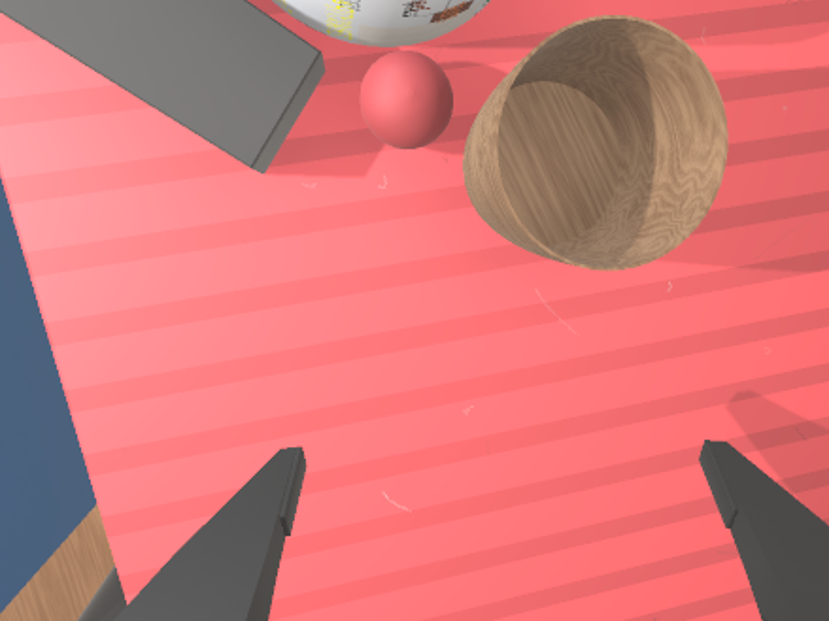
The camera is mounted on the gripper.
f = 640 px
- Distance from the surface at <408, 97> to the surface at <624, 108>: 9 cm
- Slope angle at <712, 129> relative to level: 90°
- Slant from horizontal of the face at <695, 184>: 89°
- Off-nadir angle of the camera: 10°
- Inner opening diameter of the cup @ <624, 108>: 7 cm
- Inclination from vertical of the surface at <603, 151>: 90°
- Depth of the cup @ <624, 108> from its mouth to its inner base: 7 cm
